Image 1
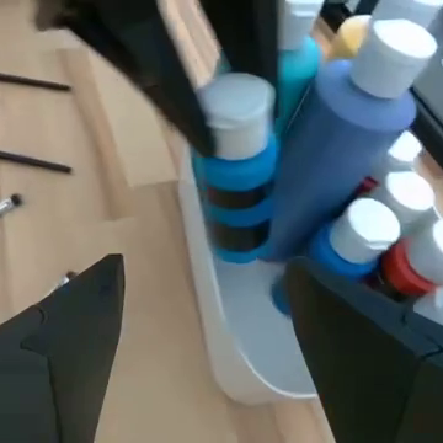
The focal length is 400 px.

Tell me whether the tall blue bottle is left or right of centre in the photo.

right

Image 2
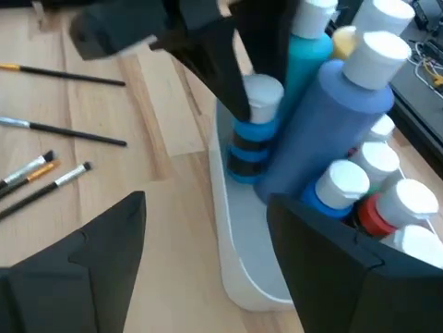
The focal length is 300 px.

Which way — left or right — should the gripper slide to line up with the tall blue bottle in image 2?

right

